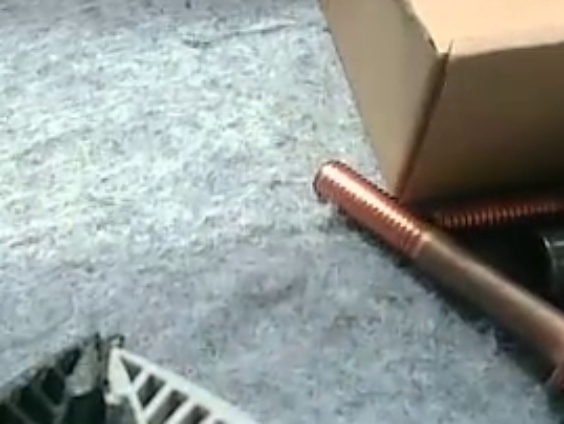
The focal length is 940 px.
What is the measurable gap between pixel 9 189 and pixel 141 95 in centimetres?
4.2

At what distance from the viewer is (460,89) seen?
190 millimetres

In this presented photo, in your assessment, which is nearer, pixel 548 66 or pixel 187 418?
pixel 187 418

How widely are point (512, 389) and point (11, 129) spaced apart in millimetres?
130

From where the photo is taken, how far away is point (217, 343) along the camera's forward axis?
0.655ft

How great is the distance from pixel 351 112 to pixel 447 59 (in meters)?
0.057

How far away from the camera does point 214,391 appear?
7.62 inches

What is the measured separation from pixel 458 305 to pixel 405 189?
2.8 cm

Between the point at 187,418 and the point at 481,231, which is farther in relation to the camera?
the point at 481,231

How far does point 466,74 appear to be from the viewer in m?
0.187

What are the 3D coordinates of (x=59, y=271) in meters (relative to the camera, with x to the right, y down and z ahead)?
(-0.049, 0.013, 0.207)

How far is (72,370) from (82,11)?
15.0 centimetres

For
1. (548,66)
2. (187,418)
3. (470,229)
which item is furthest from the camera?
(470,229)

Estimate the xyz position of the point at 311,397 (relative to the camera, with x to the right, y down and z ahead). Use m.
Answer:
(0.006, 0.038, 0.194)

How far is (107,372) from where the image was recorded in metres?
0.127

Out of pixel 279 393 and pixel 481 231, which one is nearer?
pixel 279 393

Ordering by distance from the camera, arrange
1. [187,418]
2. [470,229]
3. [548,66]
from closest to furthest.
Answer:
1. [187,418]
2. [548,66]
3. [470,229]

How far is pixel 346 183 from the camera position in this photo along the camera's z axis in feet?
0.709

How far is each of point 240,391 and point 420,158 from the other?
0.205 feet

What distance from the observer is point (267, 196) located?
0.728 feet

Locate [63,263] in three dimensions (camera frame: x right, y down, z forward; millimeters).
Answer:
(-49, 12, 208)

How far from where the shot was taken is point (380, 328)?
0.670ft

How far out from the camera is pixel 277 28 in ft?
0.828
